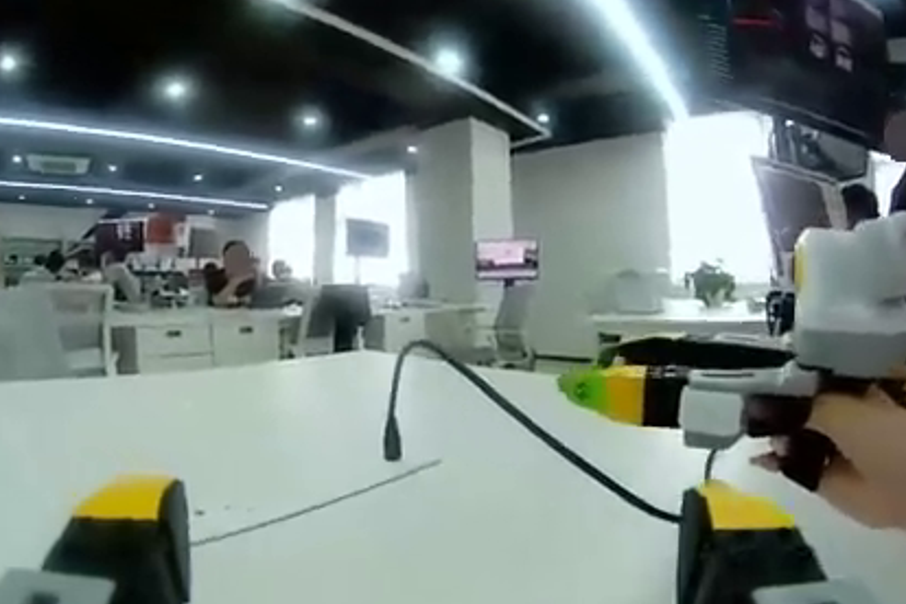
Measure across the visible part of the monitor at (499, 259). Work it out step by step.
True size ≈ 60.0 cm
Edge pixels: (475, 259), (539, 259)
Size in pixels = 539 - 475 = 64 px
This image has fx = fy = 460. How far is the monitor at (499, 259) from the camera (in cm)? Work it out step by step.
Depth = focal length * true size / size in pixels = 460 * 60.0 / 64 = 431.2 cm
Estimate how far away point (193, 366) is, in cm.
203.9
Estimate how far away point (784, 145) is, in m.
0.694
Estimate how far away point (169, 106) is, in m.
4.119
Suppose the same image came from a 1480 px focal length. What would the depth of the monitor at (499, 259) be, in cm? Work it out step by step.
Depth = focal length * true size / size in pixels = 1480 * 60.0 / 64 = 1387.5 cm
